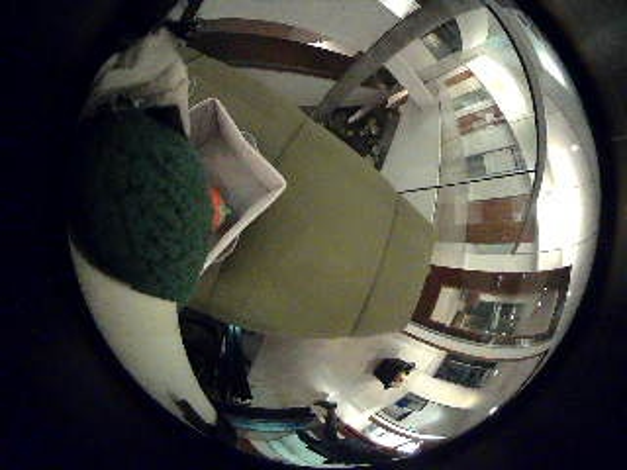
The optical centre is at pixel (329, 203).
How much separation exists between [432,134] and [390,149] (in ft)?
4.123

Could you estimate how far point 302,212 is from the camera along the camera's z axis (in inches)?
17.30

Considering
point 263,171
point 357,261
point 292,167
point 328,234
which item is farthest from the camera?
point 357,261

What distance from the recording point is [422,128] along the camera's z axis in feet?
11.000

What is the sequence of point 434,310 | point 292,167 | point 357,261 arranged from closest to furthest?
point 292,167
point 357,261
point 434,310

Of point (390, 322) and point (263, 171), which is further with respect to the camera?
point (390, 322)

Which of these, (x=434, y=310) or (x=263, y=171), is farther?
(x=434, y=310)

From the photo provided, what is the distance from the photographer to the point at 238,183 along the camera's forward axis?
0.341 m

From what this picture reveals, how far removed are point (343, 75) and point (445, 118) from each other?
3178mm

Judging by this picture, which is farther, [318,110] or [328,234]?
[318,110]

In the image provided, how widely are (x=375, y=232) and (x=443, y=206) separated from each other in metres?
2.070

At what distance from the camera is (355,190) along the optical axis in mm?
557

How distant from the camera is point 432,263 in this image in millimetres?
1659

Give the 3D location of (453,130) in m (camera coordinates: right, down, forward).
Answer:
(2.751, -1.565, 2.478)

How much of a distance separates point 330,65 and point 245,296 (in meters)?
5.338

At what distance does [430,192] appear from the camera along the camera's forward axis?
226.5cm

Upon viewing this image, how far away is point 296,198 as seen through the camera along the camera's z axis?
1.426 ft

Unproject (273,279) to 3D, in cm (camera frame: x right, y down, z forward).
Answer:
(-16.9, 22.9, 37.1)

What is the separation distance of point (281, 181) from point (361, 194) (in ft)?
1.229

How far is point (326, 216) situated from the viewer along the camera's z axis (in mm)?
479

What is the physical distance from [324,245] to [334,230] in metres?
0.063

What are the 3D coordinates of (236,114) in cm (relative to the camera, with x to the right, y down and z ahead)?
(-29.3, -25.9, 35.5)

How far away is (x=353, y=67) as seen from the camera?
3.277 meters
